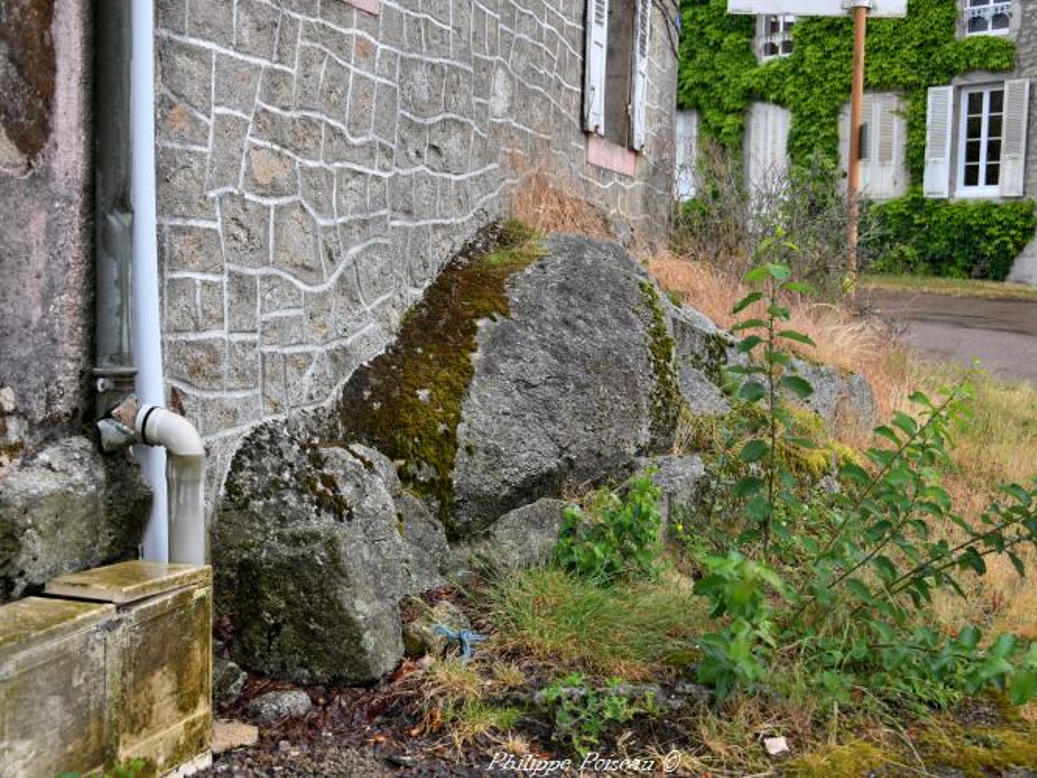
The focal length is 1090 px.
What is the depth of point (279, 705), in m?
3.131
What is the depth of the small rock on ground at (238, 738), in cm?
299.0
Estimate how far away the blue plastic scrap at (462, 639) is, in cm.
353.9
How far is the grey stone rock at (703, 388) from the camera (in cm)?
554.3
